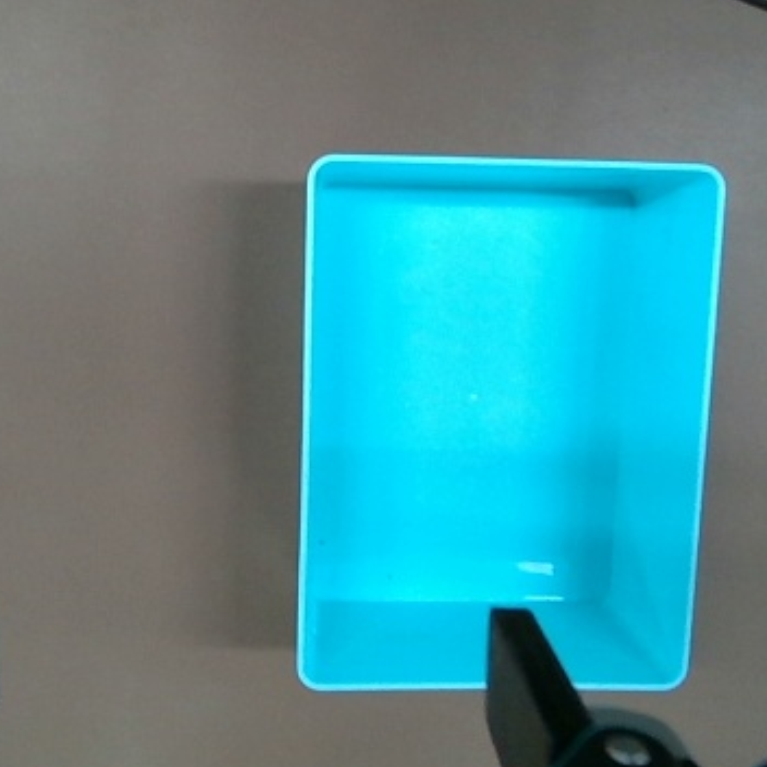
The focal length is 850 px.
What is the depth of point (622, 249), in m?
0.586
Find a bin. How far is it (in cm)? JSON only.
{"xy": [696, 419], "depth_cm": 49.2}
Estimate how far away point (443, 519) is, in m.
0.604
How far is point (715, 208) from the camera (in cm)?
47.1
